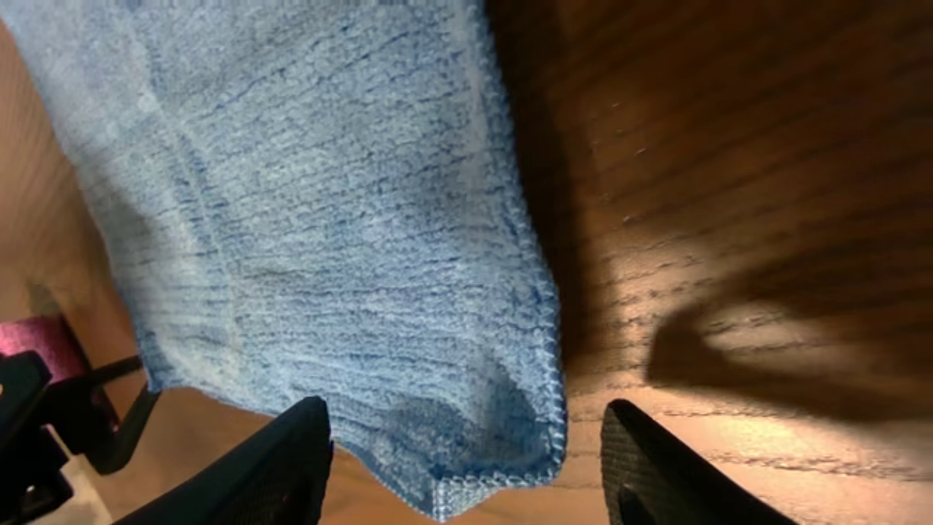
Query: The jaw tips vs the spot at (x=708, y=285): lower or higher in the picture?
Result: lower
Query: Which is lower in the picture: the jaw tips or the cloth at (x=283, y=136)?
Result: the jaw tips
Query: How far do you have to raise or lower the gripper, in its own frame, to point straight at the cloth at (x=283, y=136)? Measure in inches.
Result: up 1.8 inches
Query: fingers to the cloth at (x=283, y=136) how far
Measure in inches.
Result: approx. 3.9 inches
